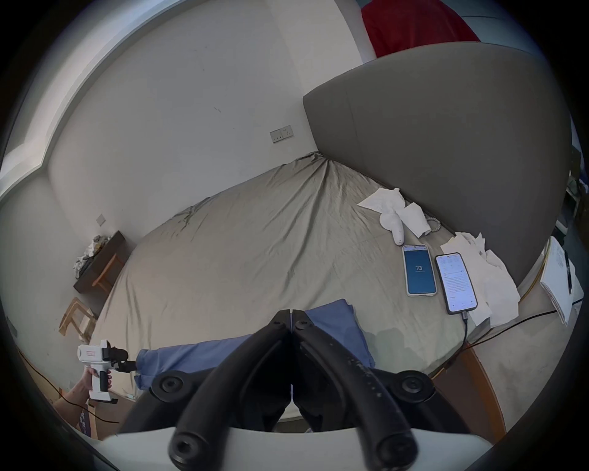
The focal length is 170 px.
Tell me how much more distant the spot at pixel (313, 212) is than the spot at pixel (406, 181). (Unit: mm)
183 mm.
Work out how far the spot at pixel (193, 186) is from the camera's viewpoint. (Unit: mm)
1314 mm.
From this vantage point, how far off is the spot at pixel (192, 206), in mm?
1364 mm.
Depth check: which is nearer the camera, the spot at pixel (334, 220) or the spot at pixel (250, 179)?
The spot at pixel (334, 220).
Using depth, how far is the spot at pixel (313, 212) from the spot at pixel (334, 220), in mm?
107 mm.
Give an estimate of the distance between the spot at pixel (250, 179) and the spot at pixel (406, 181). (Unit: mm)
1169 mm.
